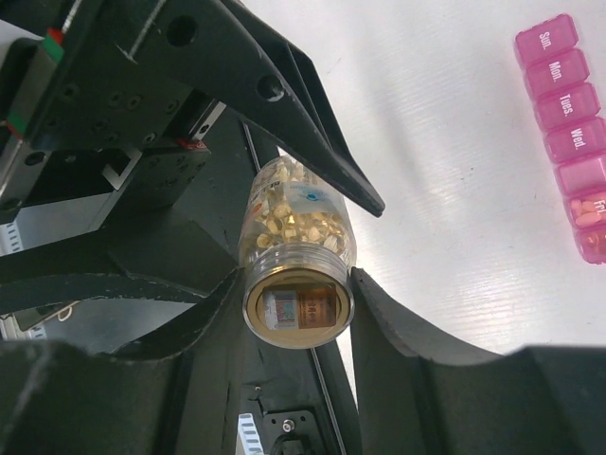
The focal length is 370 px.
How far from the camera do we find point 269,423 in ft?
0.250

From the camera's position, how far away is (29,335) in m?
0.617

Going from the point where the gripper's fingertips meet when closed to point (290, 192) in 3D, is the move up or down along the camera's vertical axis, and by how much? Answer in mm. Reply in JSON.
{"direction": "up", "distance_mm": 34}

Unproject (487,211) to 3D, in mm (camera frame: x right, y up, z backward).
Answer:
(170, 19, -340)

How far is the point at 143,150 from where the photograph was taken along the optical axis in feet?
0.472

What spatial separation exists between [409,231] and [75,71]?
325 millimetres

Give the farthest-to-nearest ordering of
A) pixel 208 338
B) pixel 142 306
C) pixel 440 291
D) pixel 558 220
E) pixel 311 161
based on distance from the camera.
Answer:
pixel 142 306
pixel 440 291
pixel 558 220
pixel 311 161
pixel 208 338

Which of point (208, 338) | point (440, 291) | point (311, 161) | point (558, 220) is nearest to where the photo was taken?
point (208, 338)

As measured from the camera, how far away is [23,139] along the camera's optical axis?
10.3cm

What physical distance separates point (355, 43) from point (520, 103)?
0.168m

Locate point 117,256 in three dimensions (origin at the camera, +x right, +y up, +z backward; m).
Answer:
(-0.074, -0.010, -0.147)

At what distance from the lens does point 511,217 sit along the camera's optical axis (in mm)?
333

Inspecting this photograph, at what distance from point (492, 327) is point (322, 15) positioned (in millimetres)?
358

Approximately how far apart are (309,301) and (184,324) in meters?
0.050

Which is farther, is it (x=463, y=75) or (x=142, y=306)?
(x=142, y=306)

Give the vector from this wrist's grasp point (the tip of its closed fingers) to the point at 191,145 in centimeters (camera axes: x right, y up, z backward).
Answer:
(-5.2, 5.8, -2.4)

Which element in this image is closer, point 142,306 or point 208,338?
point 208,338

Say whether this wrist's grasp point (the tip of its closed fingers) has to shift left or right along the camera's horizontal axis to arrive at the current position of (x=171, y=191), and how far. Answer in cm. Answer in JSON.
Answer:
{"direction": "left", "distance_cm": 6.5}

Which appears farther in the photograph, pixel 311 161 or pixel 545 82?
pixel 545 82

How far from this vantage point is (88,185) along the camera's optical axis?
6.02 inches

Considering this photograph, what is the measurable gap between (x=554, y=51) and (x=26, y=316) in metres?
0.768

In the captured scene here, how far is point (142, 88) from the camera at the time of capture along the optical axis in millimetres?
112

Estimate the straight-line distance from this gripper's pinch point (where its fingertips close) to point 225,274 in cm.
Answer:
5.2

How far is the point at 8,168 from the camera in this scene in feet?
0.359

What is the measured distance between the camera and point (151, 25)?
8.2cm

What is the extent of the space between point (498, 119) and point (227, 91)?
1.004 ft

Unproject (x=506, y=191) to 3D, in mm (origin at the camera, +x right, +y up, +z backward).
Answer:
(183, 38, -333)
